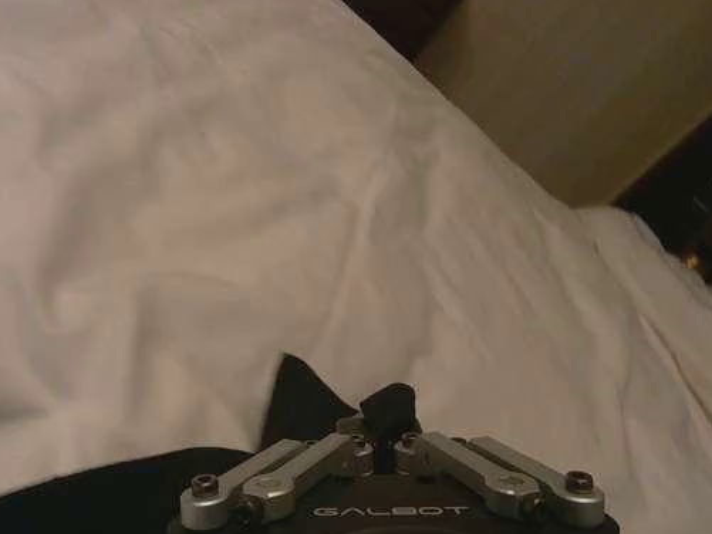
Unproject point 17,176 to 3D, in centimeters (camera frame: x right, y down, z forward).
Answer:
(-18.2, -4.9, 30.0)

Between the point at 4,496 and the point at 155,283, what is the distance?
14.4cm

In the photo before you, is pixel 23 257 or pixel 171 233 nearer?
pixel 23 257

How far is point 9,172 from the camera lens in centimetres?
29.9

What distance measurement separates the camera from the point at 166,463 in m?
0.233

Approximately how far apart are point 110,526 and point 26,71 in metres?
0.309

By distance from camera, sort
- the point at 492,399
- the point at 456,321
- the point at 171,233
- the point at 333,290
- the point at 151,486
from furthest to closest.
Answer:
the point at 456,321 > the point at 492,399 > the point at 333,290 > the point at 171,233 > the point at 151,486

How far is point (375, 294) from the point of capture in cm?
44.5

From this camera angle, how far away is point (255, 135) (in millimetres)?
534

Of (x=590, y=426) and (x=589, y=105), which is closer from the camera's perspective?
(x=590, y=426)

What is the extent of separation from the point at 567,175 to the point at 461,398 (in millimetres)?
3266

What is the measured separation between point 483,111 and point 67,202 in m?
3.220

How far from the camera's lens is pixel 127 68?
0.456m

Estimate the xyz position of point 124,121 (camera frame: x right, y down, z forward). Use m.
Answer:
(-0.164, -0.103, 0.400)

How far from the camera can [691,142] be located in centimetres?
316.2

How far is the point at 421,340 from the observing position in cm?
45.7

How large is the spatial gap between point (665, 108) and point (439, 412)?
3.380m

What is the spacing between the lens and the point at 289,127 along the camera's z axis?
0.604 m

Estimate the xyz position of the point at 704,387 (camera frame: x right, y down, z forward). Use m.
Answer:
(0.586, 0.203, 0.941)

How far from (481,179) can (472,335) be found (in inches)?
20.10

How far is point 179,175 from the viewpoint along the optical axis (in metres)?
0.402

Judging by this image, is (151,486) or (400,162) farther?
(400,162)

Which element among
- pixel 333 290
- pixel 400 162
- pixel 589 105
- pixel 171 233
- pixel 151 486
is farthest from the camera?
pixel 589 105
